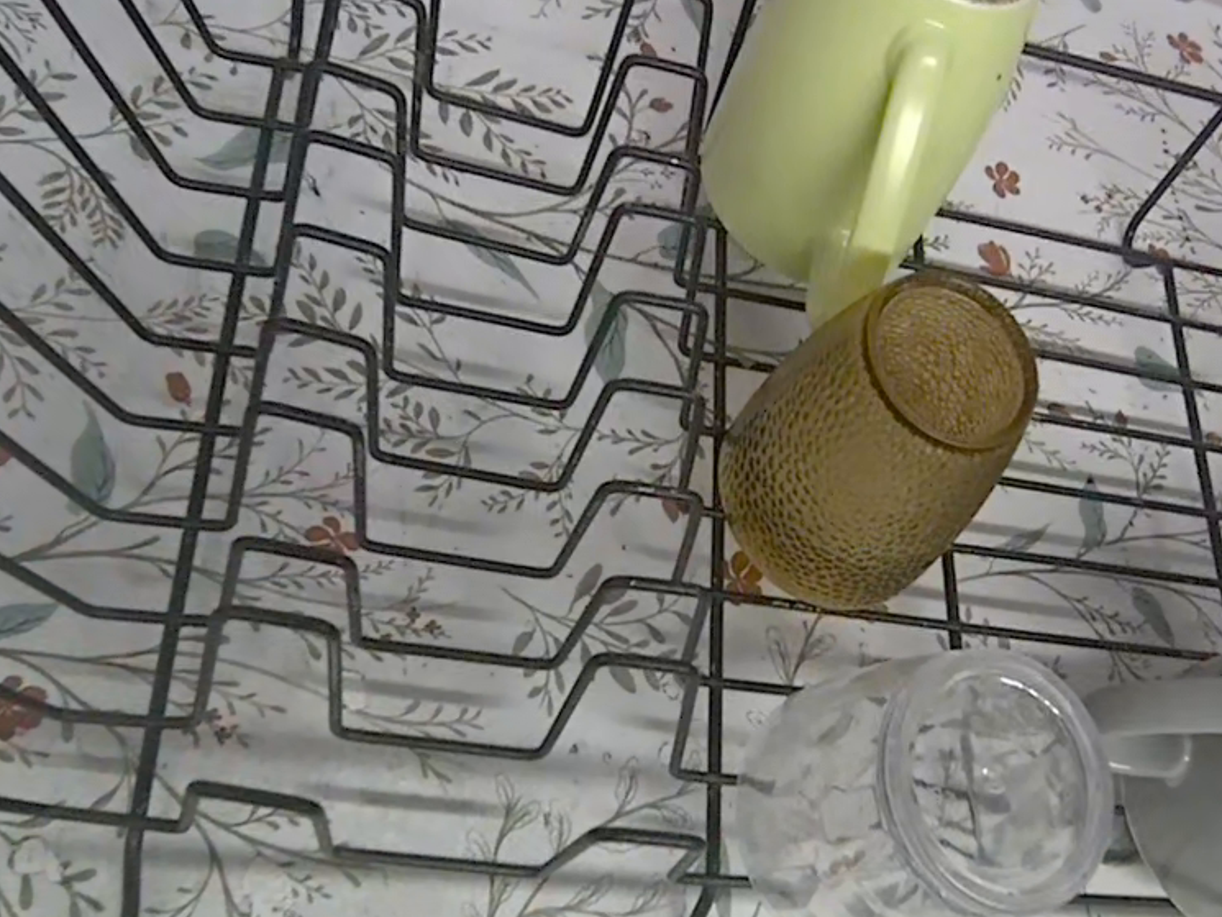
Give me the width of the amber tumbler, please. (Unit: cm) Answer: approx. 6.2 centimetres
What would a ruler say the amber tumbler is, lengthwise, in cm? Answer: approx. 9.6 centimetres
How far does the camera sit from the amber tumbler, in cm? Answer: approx. 27.7 centimetres
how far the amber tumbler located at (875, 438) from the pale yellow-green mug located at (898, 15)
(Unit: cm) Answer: approx. 10.9 centimetres
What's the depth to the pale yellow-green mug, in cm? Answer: approx. 29.5 centimetres
